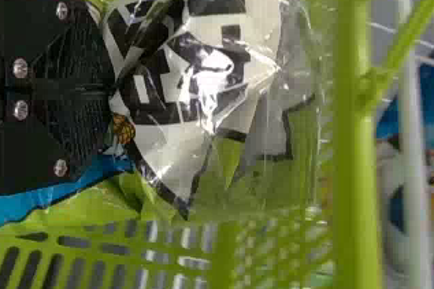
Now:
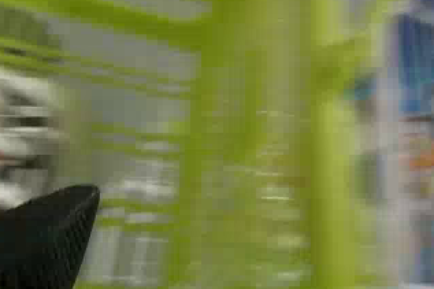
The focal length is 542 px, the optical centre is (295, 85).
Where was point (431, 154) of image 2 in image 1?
out of view
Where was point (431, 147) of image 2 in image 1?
out of view
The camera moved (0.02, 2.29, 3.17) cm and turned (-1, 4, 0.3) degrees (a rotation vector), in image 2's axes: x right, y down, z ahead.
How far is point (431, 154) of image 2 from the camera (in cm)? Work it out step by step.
In image 1: out of view, so can't triangulate
Depth ≈ 43.2 cm
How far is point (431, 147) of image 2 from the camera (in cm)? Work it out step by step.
In image 1: out of view, so can't triangulate
Depth ≈ 43.4 cm
